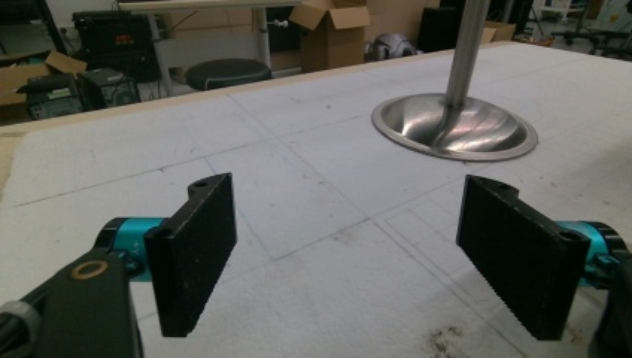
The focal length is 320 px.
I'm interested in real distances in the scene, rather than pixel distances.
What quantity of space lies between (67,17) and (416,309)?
304.9 centimetres

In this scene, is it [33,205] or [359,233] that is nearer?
[359,233]

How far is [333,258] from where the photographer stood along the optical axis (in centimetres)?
17.1

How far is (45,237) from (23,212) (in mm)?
38

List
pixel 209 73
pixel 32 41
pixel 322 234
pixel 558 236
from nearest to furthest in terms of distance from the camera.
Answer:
1. pixel 558 236
2. pixel 322 234
3. pixel 209 73
4. pixel 32 41

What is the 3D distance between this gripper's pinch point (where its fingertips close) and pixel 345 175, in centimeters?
12.5

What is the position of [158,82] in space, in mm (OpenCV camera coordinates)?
(-1239, -759, 2534)

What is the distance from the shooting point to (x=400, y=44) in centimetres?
247.5

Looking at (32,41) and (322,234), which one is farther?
(32,41)

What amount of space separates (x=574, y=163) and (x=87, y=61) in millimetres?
2875

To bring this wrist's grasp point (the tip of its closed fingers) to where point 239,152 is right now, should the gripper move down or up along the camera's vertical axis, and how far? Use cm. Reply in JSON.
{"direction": "up", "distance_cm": 2.9}

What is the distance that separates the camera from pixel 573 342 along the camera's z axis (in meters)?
0.134

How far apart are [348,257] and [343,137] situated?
0.459 ft

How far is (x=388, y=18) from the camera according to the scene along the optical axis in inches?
115.69

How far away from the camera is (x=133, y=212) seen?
0.202m

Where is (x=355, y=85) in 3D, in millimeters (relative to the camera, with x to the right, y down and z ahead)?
(50, -118, 408)

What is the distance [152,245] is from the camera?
0.067 metres

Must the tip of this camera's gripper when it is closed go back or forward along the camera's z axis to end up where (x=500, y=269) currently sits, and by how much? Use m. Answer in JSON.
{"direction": "back", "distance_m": 0.029}

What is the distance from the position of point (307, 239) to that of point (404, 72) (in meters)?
0.356

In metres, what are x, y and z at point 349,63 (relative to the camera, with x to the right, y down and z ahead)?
(0.238, -0.826, 2.305)

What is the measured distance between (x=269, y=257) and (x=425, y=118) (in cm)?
20.3

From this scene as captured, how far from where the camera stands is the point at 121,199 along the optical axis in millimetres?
214

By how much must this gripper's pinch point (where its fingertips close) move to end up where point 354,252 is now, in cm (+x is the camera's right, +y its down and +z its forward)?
(1.1, 3.2, 6.2)

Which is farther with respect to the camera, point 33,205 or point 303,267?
point 33,205

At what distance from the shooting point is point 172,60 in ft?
5.787

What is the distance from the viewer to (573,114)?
1.103 ft

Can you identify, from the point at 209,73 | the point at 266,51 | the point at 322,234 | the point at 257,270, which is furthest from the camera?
the point at 266,51
